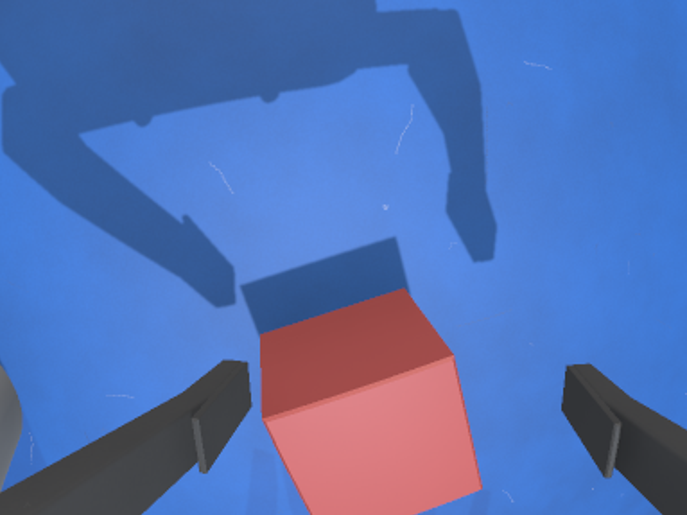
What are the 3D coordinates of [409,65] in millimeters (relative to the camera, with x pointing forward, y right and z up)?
(144, 19, 57)

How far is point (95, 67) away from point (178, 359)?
0.095 meters

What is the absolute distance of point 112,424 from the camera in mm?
164

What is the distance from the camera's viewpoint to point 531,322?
17.7 centimetres

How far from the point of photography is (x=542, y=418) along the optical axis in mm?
192

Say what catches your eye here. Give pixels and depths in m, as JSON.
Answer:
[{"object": "cube", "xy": [366, 415], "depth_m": 0.120}]

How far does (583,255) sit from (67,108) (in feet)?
0.589

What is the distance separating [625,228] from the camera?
172 mm

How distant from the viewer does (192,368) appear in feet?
0.533

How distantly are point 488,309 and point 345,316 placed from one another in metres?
0.052

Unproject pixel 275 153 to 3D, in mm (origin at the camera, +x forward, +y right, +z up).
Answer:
(147, -20, 30)

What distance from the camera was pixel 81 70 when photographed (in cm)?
13.1

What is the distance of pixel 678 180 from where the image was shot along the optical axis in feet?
0.556

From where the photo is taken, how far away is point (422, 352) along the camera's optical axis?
0.125 meters
